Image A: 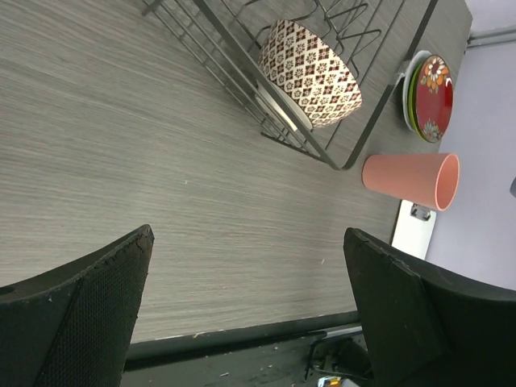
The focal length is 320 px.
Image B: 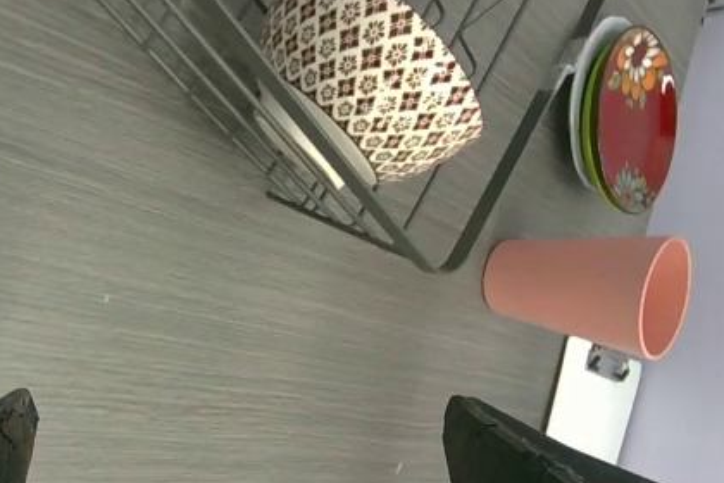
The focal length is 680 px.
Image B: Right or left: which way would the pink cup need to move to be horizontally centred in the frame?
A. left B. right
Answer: A. left
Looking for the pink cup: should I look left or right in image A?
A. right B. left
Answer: A. right
